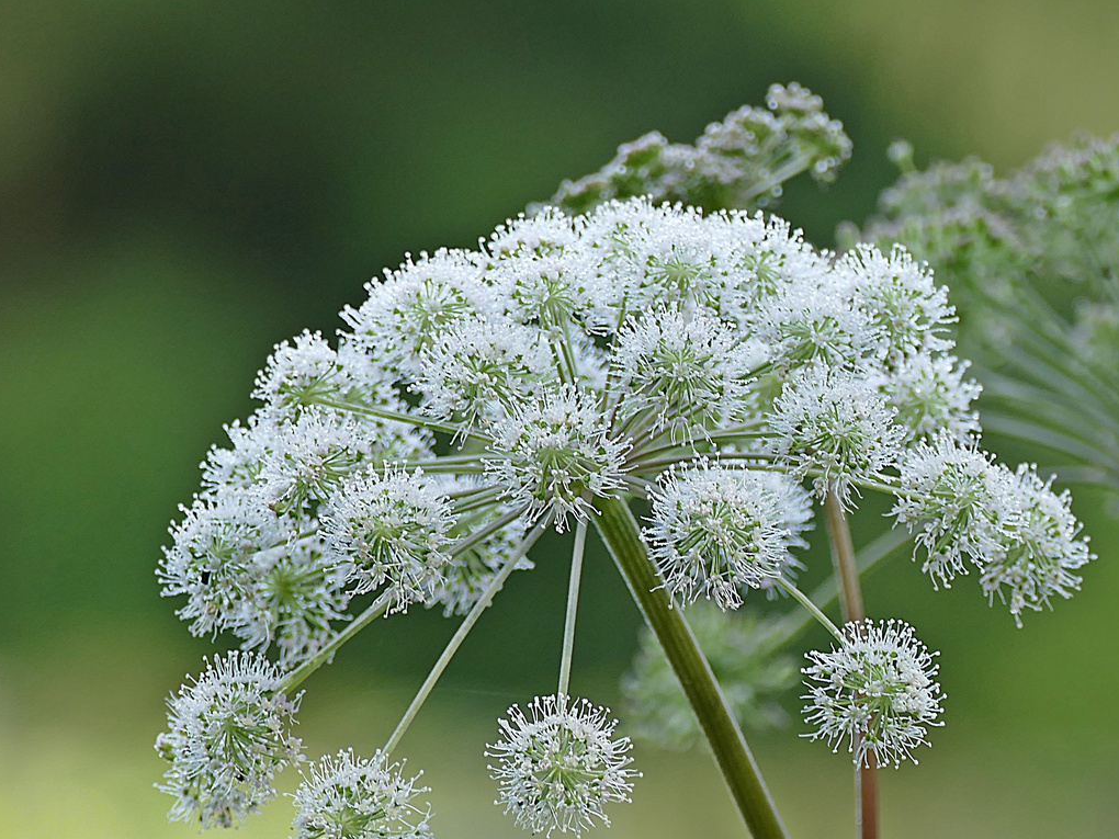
Query: How wide is the white floret seen at [226, 741], so I know how far to open the claw? (in m) Digits only.
Result: 0.021
Query: Quick one: depth of the umbel with radiating rays seen at [578, 450]? (in m) Digits only.
Result: 0.183
Query: What is the depth value of the curved flower stem seen at [742, 785]? (in m) Digits only.
Result: 0.195
